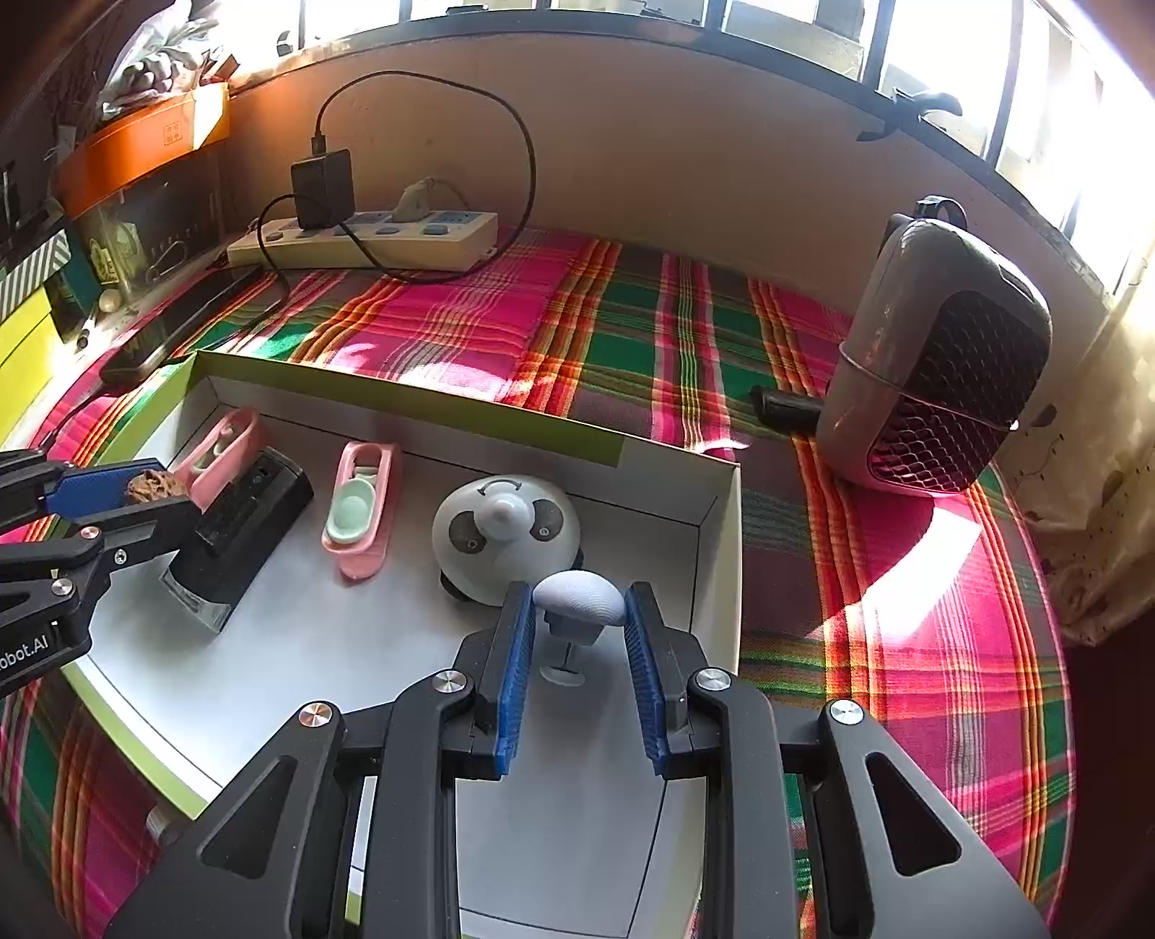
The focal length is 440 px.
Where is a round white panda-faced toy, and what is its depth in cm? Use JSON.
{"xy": [504, 534], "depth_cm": 12.5}
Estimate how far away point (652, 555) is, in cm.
14.9
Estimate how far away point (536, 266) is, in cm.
29.8
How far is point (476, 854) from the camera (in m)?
0.084
